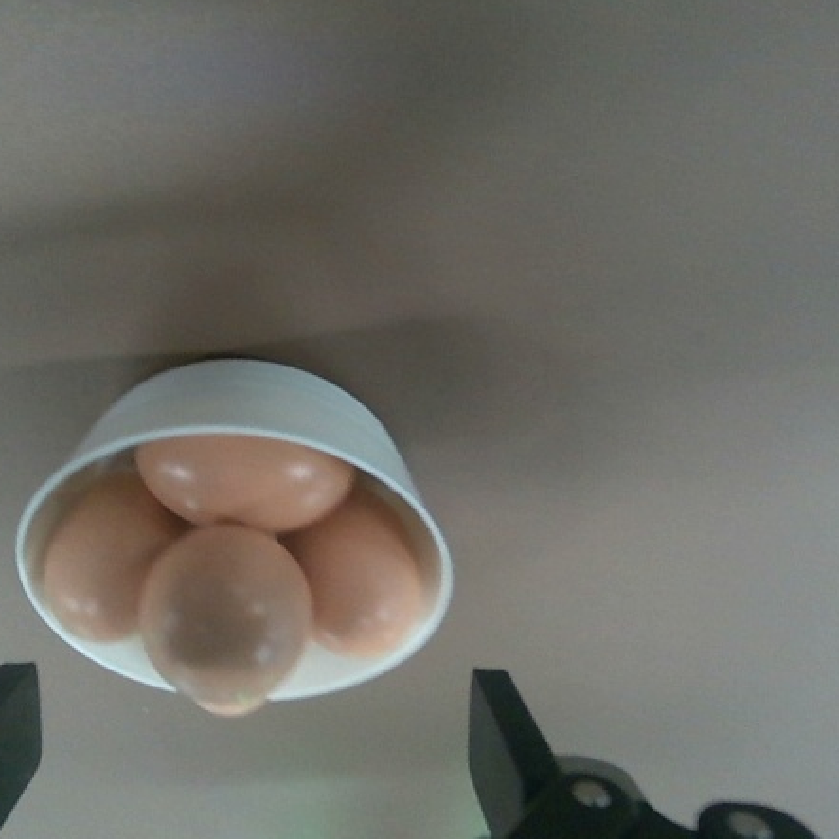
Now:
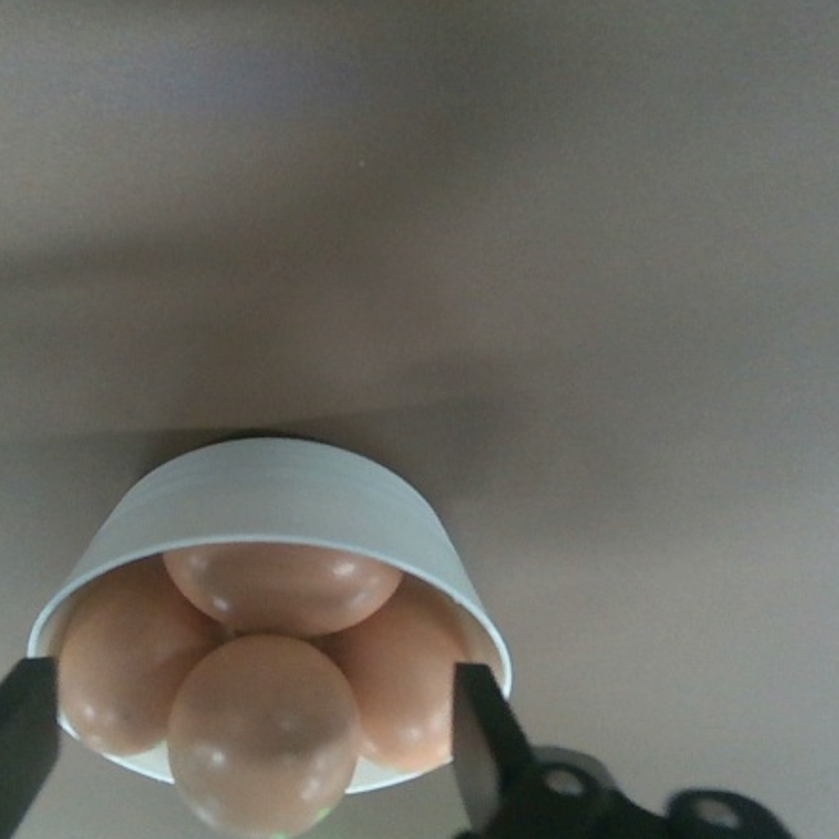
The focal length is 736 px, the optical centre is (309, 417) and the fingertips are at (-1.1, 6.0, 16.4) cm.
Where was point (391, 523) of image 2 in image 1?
[343, 429]
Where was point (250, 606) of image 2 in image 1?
[214, 502]
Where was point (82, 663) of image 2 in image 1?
[65, 561]
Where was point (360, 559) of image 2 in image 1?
[317, 462]
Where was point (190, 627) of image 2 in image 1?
[159, 526]
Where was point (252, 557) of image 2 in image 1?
[216, 455]
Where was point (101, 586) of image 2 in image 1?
[80, 491]
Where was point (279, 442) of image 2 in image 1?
[247, 362]
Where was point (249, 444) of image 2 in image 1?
[219, 363]
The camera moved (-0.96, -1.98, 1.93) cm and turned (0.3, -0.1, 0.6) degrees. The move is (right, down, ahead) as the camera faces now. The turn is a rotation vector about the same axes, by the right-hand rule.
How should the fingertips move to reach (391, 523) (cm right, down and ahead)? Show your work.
In image 1: (343, 429)
Lens distortion: small
Without the rotation = (343, 429) rotated by (-0.3, 0.1, -0.6) degrees = (344, 432)
Shift in y = 432 - 523 = -91 px
Pixels from centre = 432 - 417 = 15 px
Depth = (focal length × move down - pixels from centre × move ahead) / shift = (736 × (-1.98) - 15 × 1.93) / (-91) = (-1457.28 - 28.95) / (-91) = -1486.23 / (-91) = 16.3 cm
Right of the camera = (x - centre x) × depth / focal length = (391 - 309) × 16.3 / 736 = 1.8 cm
Down from the camera = (y - centre y) × depth / focal length = (523 - 417) × 16.3 / 736 = 2.3 cm
Offset = (right, down, depth) - fingertips = (1.8, 2.3, 16.3) - (-1.1, 6.0, 16.4) = (2.9, -3.7, -0.1) cm
Would the fingertips close on that exact spot? no
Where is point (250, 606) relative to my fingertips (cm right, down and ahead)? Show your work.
In image 1: (214, 502)
Lens distortion: small
Without the rotation = (214, 502) rotated by (-0.3, 0.1, -0.6) degrees = (216, 507)
Shift in y = 507 - 606 = -99 px
Pixels from centre = 507 - 417 = 90 px
Depth = (focal length × move down - pixels from centre × move ahead) / shift = (736 × (-1.98) - 90 × 1.93) / (-99) = (-1457.28 - 173.7) / (-99) = -1630.98 / (-99) = 16.5 cm
Right of the camera = (x - centre x) × depth / focal length = (250 - 309) × 16.5 / 736 = -1.3 cm
Down from the camera = (y - centre y) × depth / focal length = (606 - 417) × 16.5 / 736 = 4.2 cm
Offset = (right, down, depth) - fingertips = (-1.3, 4.2, 16.5) - (-1.1, 6.0, 16.4) = (-0.2, -1.8, 0.1) cm
Would the fingertips close on that exact spot? maybe
